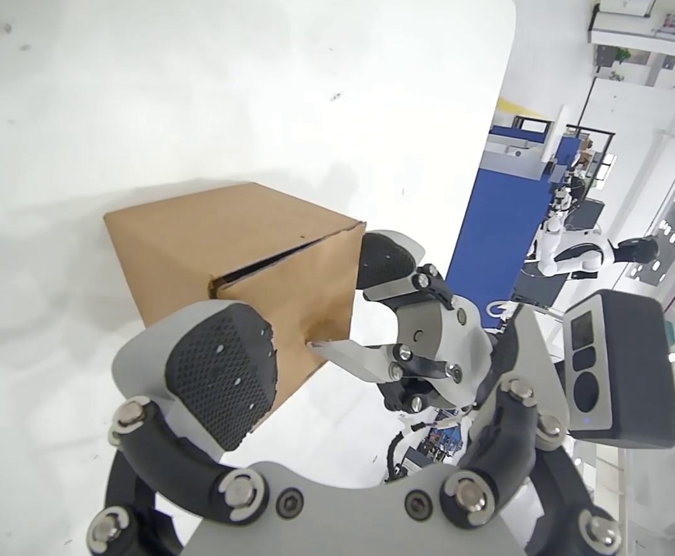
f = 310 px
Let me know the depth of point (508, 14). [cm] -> 39.8 cm
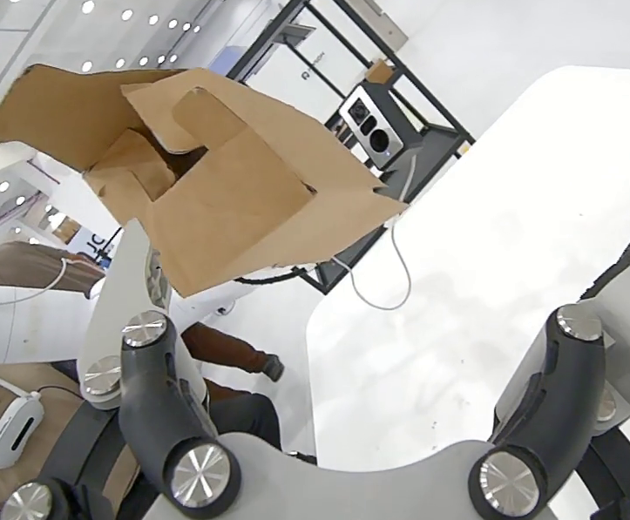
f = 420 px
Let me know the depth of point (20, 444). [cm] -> 94.6 cm
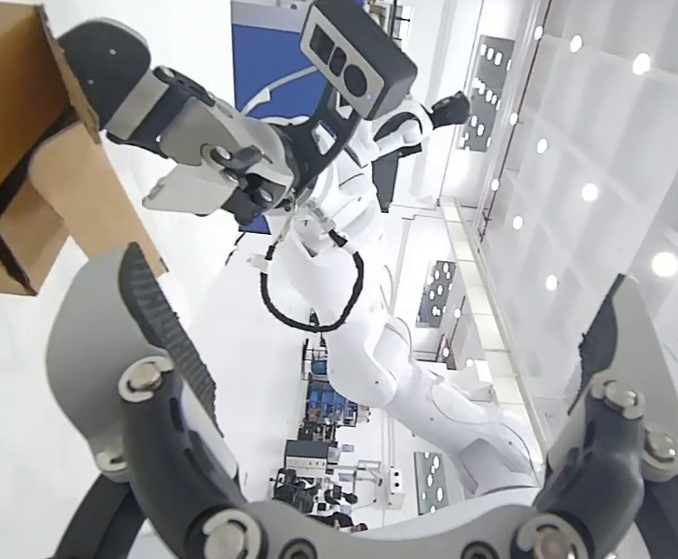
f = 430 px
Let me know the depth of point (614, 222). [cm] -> 761.5 cm
